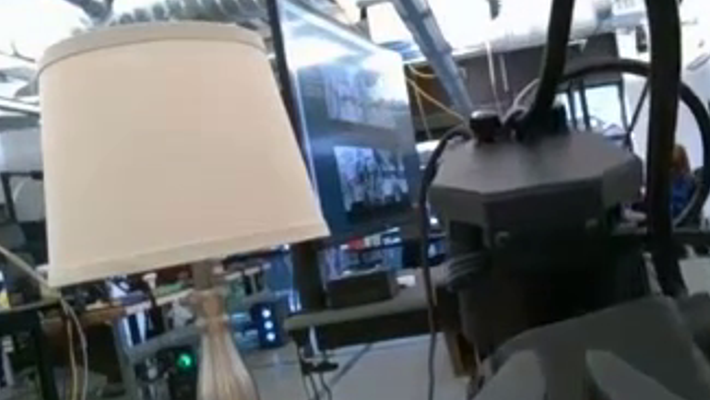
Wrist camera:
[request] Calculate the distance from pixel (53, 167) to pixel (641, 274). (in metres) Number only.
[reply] 0.58
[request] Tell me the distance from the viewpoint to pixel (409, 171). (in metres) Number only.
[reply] 1.74
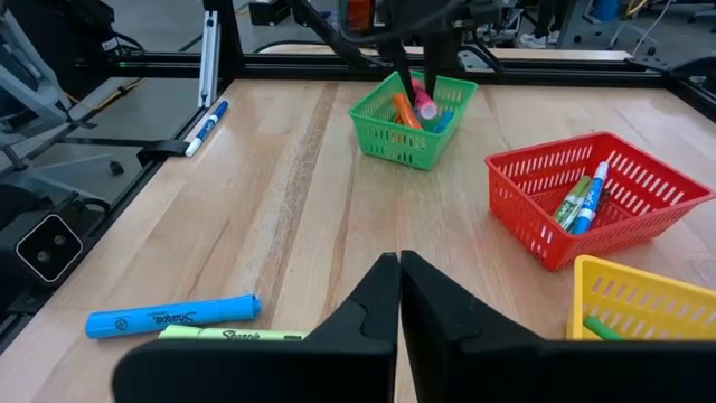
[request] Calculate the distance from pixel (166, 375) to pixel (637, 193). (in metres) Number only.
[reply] 0.42
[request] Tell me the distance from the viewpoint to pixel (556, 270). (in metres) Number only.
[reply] 0.30
